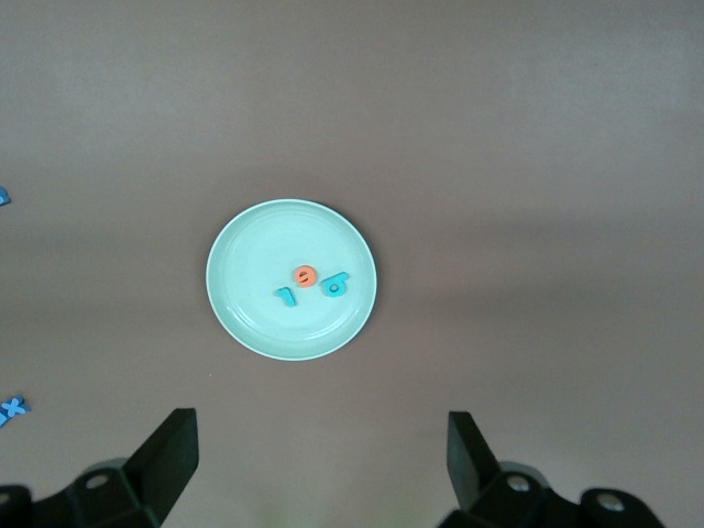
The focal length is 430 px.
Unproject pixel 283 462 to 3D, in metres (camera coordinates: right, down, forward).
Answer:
(-0.101, 0.279, 0.601)

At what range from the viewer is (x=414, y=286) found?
1.737 ft

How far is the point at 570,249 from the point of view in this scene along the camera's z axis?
20.43 inches

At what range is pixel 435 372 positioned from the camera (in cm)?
56.4

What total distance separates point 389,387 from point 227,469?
0.868ft

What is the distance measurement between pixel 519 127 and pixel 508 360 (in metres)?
0.294

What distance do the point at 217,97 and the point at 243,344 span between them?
0.942 ft

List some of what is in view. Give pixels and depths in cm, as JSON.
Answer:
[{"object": "green plate", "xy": [248, 243], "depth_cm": 50.3}]

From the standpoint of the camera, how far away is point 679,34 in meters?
0.455

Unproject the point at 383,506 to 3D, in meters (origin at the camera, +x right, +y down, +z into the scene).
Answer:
(0.042, 0.357, 0.627)

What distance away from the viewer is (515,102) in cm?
47.1

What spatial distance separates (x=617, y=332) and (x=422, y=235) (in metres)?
0.292

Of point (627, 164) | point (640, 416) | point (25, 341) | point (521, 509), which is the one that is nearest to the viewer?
point (521, 509)

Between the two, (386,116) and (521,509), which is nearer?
(521,509)

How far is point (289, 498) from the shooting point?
620 millimetres

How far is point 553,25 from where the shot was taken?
450 mm

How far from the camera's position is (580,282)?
0.531 m

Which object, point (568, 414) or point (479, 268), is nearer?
point (479, 268)
